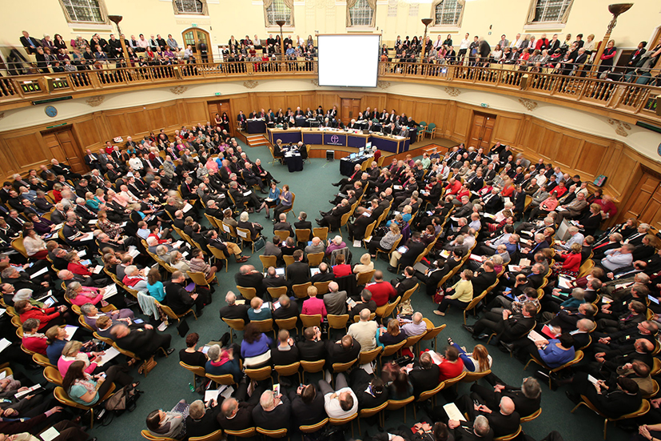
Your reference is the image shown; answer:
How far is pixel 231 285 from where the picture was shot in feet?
23.4

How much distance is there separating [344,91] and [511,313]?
17081mm

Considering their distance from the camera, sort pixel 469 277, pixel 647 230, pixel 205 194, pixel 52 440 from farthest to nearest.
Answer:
1. pixel 205 194
2. pixel 647 230
3. pixel 469 277
4. pixel 52 440

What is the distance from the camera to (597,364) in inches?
183

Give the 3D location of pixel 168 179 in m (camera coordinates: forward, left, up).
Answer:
(11.02, 6.25, 1.57)

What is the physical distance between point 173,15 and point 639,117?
22442mm

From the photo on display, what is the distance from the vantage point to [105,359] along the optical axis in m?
4.69

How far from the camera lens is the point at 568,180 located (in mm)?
9734

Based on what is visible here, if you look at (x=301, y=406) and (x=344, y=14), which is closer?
(x=301, y=406)

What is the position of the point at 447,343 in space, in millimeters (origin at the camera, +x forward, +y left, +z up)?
(5609, -2305, -2414)

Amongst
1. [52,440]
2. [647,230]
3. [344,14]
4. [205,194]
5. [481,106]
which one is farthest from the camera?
[344,14]

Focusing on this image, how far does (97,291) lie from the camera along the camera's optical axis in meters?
5.86

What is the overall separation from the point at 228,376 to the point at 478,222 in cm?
682

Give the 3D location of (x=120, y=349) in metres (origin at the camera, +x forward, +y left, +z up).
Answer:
(4.75, 3.49, -2.14)

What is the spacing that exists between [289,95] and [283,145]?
5689 millimetres

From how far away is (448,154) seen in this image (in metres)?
13.3

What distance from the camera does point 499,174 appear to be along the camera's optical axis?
1214cm

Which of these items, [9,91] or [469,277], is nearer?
[469,277]

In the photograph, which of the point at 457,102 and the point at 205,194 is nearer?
the point at 205,194

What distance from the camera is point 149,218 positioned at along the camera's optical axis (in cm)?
841

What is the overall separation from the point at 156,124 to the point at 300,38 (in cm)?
1179

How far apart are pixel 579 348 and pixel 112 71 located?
18386 millimetres

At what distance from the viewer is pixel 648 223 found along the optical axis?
770 cm
